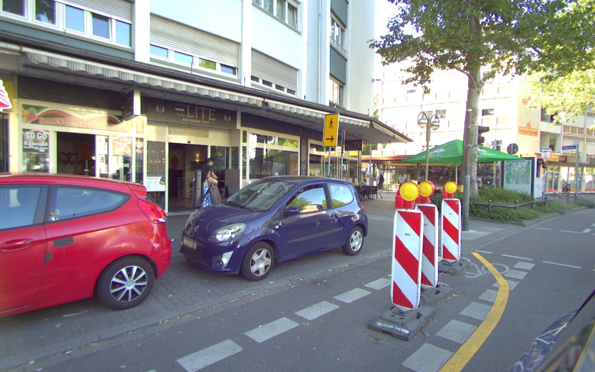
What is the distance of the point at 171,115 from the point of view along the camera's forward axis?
31.0ft

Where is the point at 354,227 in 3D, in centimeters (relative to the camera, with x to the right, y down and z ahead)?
(111, 78, 626)

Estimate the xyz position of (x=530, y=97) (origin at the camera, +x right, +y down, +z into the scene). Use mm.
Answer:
(21764, -8030, 30278)

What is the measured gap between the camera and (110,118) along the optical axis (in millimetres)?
8388

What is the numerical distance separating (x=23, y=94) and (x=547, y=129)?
41.6 metres

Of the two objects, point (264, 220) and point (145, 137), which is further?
point (145, 137)

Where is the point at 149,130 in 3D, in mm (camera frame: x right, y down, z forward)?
(-4580, -1650, 9733)

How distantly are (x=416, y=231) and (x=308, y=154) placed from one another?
23.1 ft

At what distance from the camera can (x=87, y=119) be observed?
8.01 m

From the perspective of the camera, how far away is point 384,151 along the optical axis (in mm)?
35294

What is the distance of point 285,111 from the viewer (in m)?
11.5

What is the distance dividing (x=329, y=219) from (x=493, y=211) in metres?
8.36

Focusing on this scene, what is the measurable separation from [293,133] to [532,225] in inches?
351

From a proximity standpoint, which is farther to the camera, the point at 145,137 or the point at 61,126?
the point at 145,137

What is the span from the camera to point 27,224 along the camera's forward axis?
292cm

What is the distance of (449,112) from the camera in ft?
106

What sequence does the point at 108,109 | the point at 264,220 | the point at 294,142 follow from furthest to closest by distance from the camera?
1. the point at 294,142
2. the point at 108,109
3. the point at 264,220

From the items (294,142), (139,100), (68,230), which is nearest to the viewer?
(68,230)

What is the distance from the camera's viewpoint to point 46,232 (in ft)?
9.76

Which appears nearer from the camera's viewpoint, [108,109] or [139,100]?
[139,100]

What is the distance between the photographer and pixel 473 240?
774 cm

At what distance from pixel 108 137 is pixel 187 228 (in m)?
5.10

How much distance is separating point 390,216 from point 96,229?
9794 mm
